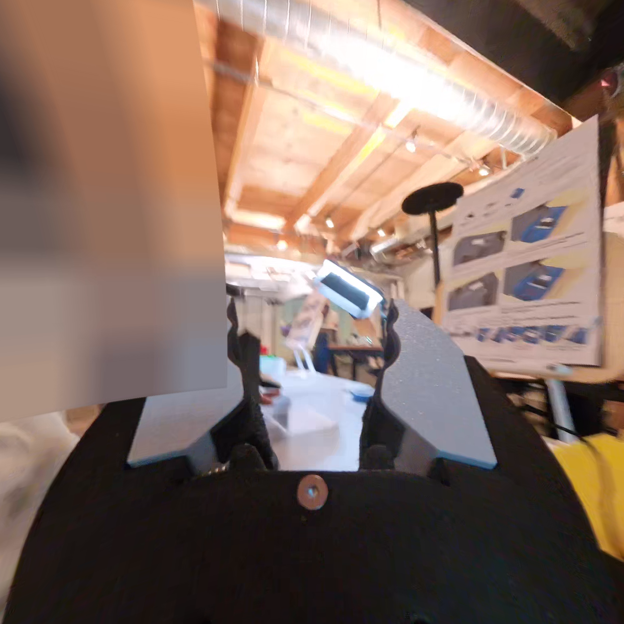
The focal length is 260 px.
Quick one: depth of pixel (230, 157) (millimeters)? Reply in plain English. The range from the camera to pixel (230, 157) is 3669 mm.
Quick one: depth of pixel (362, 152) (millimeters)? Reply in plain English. The range from the camera to pixel (362, 152) is 2944 mm.
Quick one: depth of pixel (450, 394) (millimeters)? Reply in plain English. The range from the camera to pixel (450, 394) is 75 mm.
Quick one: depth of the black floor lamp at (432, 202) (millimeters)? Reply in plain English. The range from the camera to the black floor lamp at (432, 202) is 1815 mm.
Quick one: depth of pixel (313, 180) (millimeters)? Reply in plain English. The range from the camera to pixel (313, 180) is 4046 mm.
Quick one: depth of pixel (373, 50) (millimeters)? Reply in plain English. The range from the camera to pixel (373, 50) is 1591 mm.
